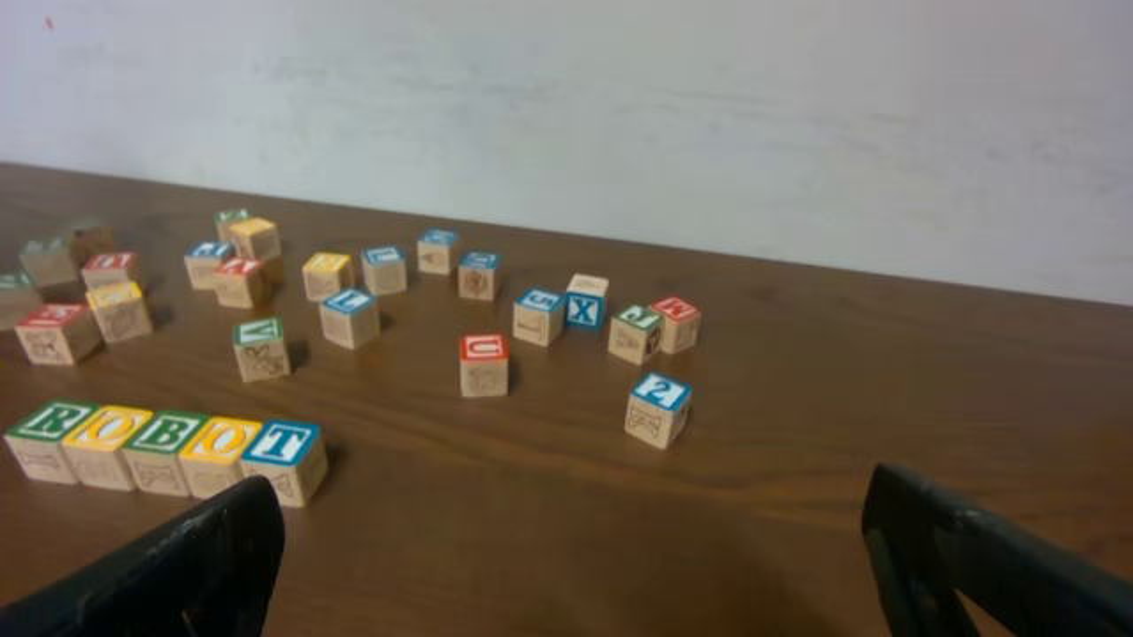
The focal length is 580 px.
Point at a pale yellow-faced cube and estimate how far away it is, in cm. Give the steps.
Position in the image: (96, 441)
Opposite edges: (94, 485), (113, 405)
Size in pixels = √((113 - 94)² + (485 - 405)²) = 82 px
Real size ≈ 4.1 cm
Depth = focal length · real size / size in pixels = 580 · 4.1 / 82 = 29.0 cm
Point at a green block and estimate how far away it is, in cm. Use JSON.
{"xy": [170, 427], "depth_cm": 30.0}
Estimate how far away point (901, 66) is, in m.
0.498
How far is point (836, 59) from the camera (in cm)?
50.4
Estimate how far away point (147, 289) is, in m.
0.478
